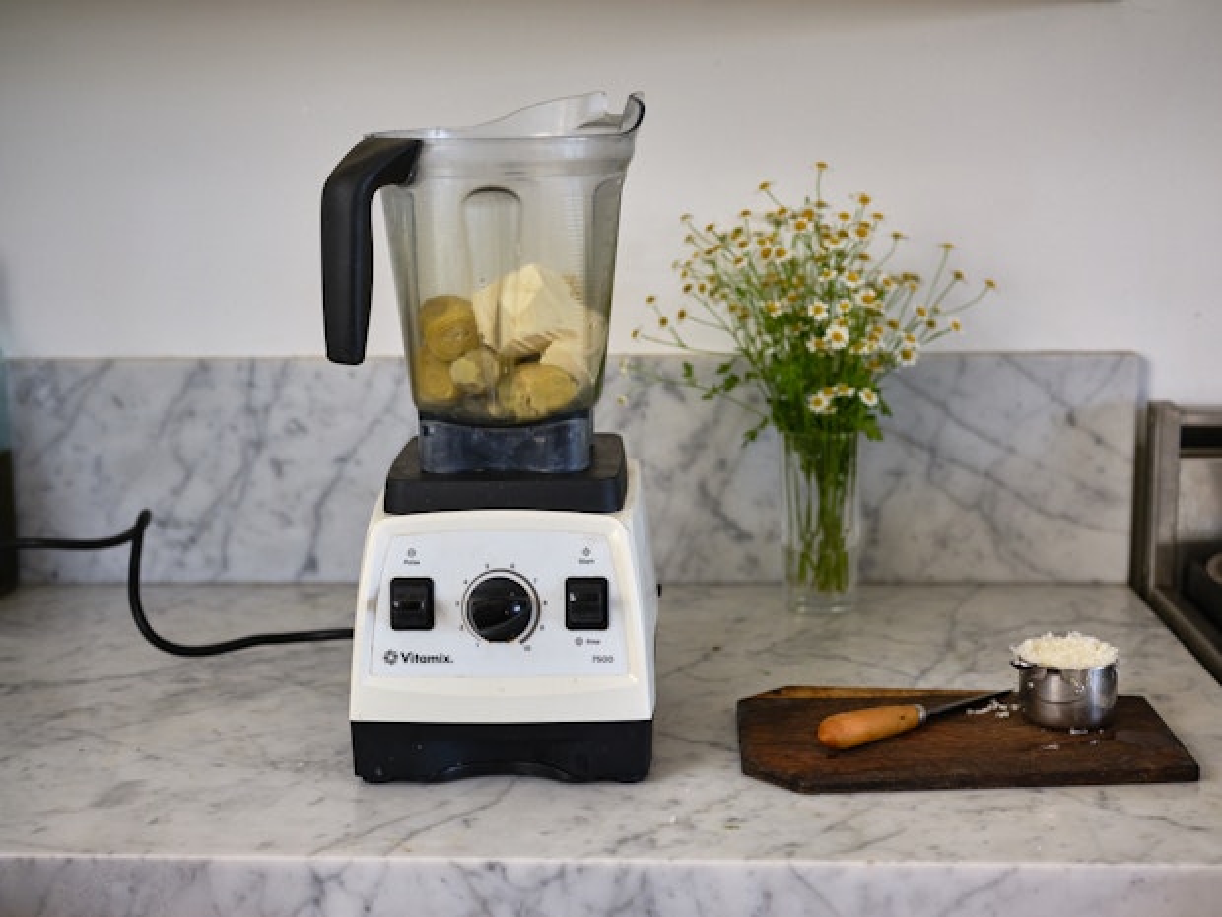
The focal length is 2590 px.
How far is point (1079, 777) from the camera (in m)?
1.65
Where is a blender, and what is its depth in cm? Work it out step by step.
Pixel: (499, 454)
Opposite edges: (487, 123), (511, 768)
Span in pixels = sqrt((511 - 487)^2 + (768 - 123)^2) = 645 px
True span: about 41.4 cm
Depth = focal length * true span / span in pixels = 2590 * 41.4 / 645 = 166.2 cm
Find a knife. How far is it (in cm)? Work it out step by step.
Pixel: (887, 720)
Opposite edges: (818, 736), (1008, 693)
Span in pixels = sqrt((1008 - 818)^2 + (736 - 693)^2) = 195 px
True span: about 12.7 cm
Depth = focal length * true span / span in pixels = 2590 * 12.7 / 195 = 168.7 cm
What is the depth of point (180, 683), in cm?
188.0
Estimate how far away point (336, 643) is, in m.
1.97
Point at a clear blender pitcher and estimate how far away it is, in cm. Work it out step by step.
Pixel: (489, 275)
Opposite edges: (489, 468), (493, 121)
Span in pixels = sqrt((493 - 489)^2 + (468 - 121)^2) = 347 px
True span: about 22.8 cm
Depth = focal length * true span / span in pixels = 2590 * 22.8 / 347 = 170.2 cm
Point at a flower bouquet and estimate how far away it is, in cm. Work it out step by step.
Pixel: (809, 352)
Opposite edges: (816, 166), (832, 608)
Span in pixels = sqrt((832 - 816)^2 + (608 - 166)^2) = 442 px
True span: about 34.1 cm
Depth = focal length * true span / span in pixels = 2590 * 34.1 / 442 = 199.8 cm
